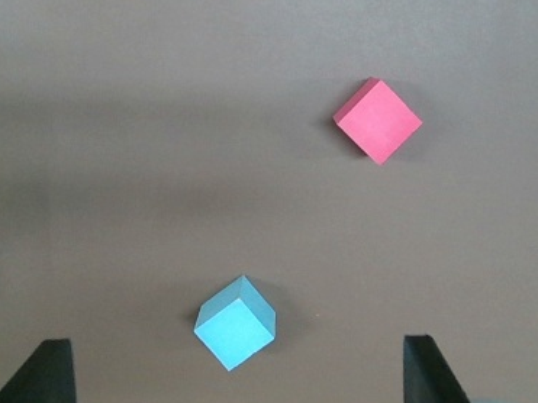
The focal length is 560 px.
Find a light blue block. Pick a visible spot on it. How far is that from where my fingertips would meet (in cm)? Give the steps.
Where the fingertips would meet: at (240, 344), depth ≈ 16.4 cm
Light blue block: at (237, 322), depth ≈ 57.0 cm
Forward = object depth - fingertip depth = 57.0 - 16.4 = 40.6 cm
Right of the fingertips ≈ -3.0 cm
Down from the fingertips ≈ 12.6 cm
Straight-line distance = √(forward² + right² + down²) = √(40.6² + (-3.0)² + 12.6²) = 42.6 cm
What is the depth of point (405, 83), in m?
0.592
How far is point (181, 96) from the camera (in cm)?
59.5
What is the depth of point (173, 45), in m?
0.587
